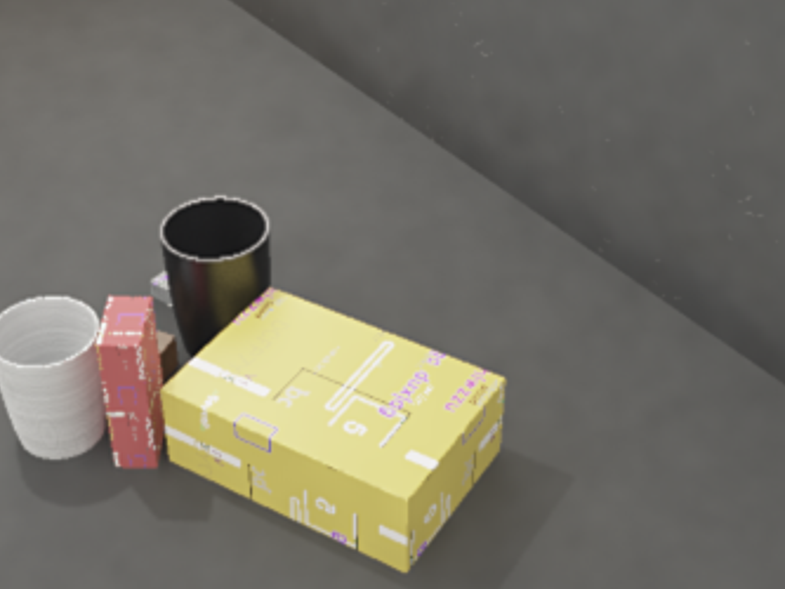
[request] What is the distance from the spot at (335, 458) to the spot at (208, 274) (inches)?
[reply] 8.0 inches
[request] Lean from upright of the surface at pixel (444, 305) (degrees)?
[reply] 90°
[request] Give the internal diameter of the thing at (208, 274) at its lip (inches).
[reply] 3.3 inches
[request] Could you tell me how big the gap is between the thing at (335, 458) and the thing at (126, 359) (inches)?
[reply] 0.3 inches
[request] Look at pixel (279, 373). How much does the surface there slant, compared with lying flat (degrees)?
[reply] 0°
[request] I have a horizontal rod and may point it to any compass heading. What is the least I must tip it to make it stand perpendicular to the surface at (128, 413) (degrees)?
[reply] 0°
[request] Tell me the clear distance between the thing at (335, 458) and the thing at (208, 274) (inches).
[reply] 0.3 inches
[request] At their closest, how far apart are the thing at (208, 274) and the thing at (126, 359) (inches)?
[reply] 2.4 inches
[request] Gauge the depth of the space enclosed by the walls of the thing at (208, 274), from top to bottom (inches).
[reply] 4.3 inches
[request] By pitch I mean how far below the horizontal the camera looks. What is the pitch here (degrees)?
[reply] 38°
